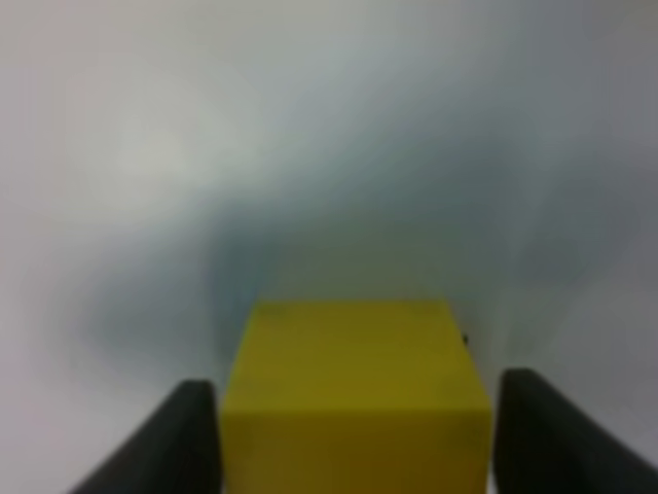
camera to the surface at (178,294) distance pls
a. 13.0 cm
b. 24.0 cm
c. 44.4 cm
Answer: a
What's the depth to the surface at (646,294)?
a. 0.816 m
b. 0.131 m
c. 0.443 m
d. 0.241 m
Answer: b
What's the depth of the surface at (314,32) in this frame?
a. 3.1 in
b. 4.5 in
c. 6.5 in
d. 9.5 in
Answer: b
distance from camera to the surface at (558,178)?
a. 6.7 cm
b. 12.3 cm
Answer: b
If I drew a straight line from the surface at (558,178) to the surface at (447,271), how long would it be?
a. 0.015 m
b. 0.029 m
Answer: b
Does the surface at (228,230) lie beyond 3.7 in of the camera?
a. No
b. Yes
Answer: b
